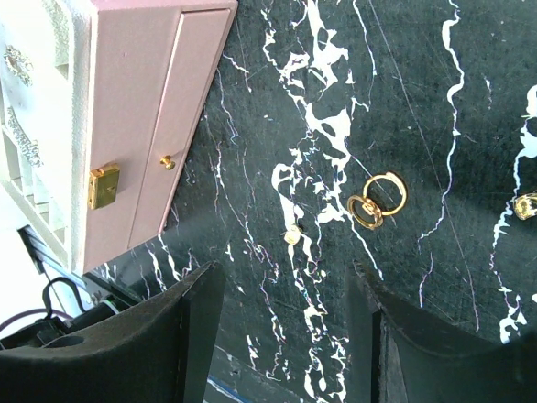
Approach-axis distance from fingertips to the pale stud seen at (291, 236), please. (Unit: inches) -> 2.9
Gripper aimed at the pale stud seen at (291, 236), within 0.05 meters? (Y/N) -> N.
